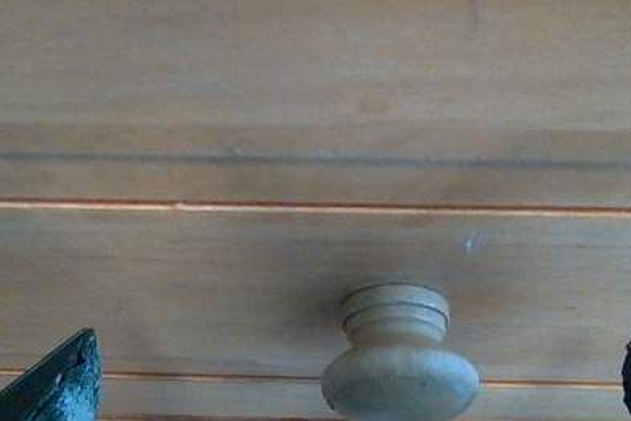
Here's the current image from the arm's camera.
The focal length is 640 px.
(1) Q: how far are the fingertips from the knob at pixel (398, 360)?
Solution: ~9 millimetres.
